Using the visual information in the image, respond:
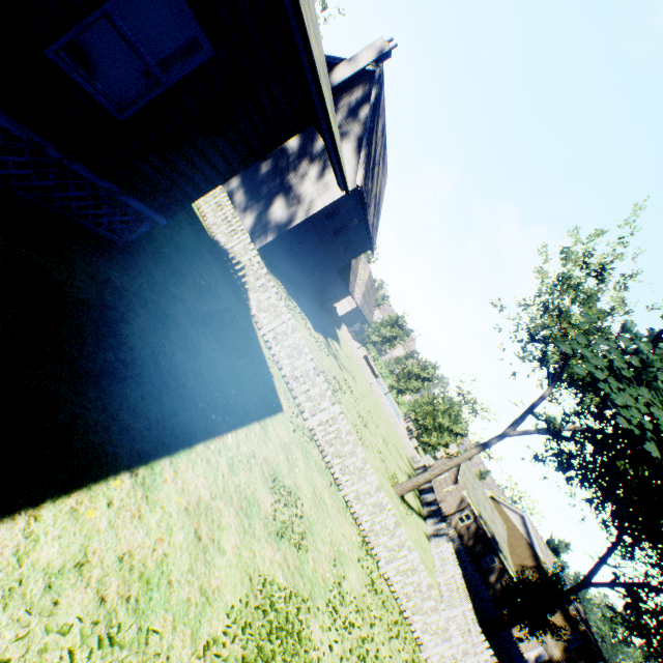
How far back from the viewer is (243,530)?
556 centimetres

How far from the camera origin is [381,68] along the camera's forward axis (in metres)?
18.5

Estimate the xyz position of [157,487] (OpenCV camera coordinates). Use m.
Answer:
(-2.33, 2.10, 4.46)

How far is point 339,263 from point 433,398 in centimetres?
4242

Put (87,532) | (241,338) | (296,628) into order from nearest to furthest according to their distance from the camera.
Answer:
1. (87,532)
2. (296,628)
3. (241,338)

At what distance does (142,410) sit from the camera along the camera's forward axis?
492 cm

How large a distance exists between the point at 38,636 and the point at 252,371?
680 centimetres

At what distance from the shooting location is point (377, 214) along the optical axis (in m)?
26.9

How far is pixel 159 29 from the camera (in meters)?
7.04

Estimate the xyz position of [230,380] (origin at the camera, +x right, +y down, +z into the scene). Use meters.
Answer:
(-2.42, 1.18, 7.94)

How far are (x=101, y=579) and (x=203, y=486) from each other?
78.3 inches

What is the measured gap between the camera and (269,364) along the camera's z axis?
1110cm

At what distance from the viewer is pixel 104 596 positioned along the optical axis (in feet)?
10.6

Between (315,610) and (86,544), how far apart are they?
4.74 m

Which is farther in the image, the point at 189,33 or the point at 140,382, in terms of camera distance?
the point at 189,33

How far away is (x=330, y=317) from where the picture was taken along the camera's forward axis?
3906cm

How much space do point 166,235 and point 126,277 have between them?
3116mm

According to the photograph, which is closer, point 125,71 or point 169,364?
point 169,364

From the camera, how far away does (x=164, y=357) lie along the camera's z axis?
607 centimetres

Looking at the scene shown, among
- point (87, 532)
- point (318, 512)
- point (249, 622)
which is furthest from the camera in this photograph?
point (318, 512)

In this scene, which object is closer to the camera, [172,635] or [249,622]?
[172,635]

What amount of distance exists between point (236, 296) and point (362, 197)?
11.0 metres

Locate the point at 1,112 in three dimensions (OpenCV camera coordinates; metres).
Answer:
(-3.84, -2.55, 3.85)
